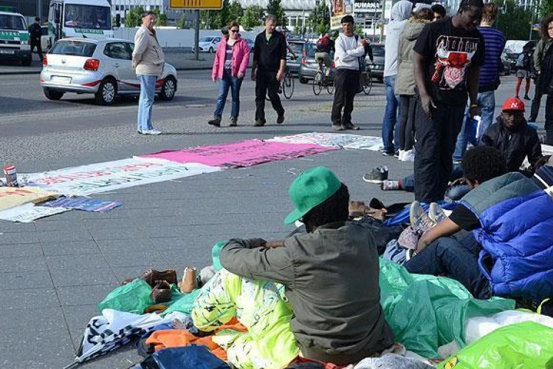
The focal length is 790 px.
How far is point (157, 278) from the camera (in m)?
5.207
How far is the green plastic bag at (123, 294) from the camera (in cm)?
492.6
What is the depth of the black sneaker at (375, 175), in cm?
909.4
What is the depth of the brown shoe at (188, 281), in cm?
513.7
